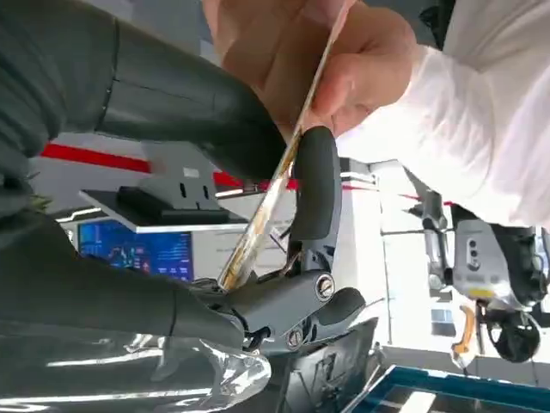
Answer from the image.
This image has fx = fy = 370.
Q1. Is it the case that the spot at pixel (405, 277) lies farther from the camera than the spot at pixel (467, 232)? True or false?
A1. True.

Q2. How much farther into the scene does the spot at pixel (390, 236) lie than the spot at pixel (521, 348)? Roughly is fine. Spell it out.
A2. Four hundred forty-two centimetres.

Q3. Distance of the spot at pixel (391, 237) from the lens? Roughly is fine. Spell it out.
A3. Five hundred eighty-eight centimetres.

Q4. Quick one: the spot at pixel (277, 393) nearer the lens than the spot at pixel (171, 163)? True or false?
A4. False.

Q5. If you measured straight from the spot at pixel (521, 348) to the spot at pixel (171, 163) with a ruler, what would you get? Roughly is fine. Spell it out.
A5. One hundred fifty-three centimetres.

